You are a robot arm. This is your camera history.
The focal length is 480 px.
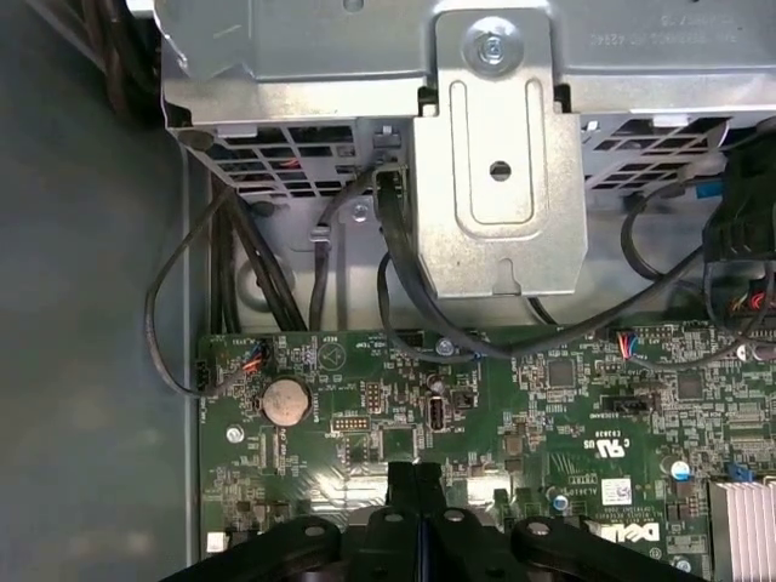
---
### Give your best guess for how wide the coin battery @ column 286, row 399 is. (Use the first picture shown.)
20 millimetres.

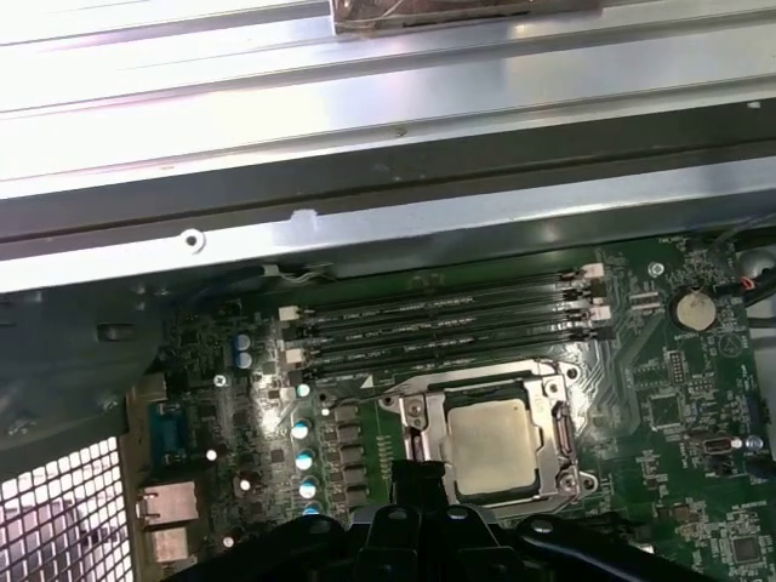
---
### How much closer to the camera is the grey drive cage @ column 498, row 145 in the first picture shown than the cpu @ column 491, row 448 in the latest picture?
96 millimetres.

